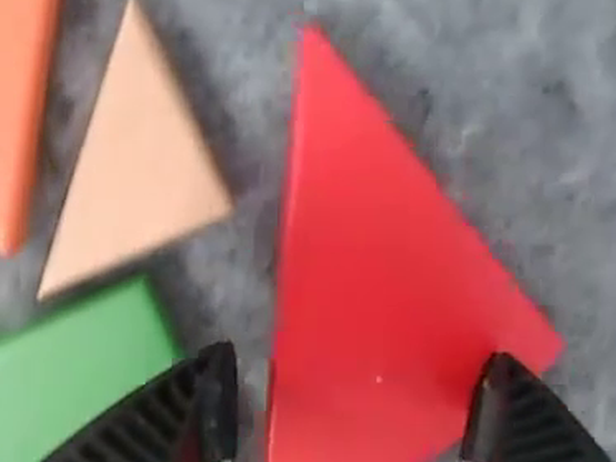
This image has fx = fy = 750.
<question>What's the straight distance from the surface at (205, 174) over to the red triangle located at (382, 320), in millimeters? No need to be exact.</question>
<answer>Approximately 36 millimeters</answer>
<question>Let me know the depth of the surface at (12, 368). Use millimeters. No need to be exact.</question>
<answer>Approximately 119 millimeters</answer>
<question>What is the Euclidean distance between the surface at (37, 56) and the surface at (12, 368), in millimeters? No need to be exact.</question>
<answer>Approximately 50 millimeters</answer>
<question>Could you tell me how far apart the surface at (492, 274) and the surface at (215, 14) really are, in millimeters? No need to be exact.</question>
<answer>Approximately 60 millimeters</answer>
<question>Quick check: how far is the surface at (312, 65) from the surface at (60, 268), in millimeters? No need to be exact.</question>
<answer>Approximately 50 millimeters</answer>
<question>what is distance of the red triangle located at (382, 320) to the camera
Use millimeters. No need to be exact.</question>
<answer>Approximately 117 millimeters</answer>
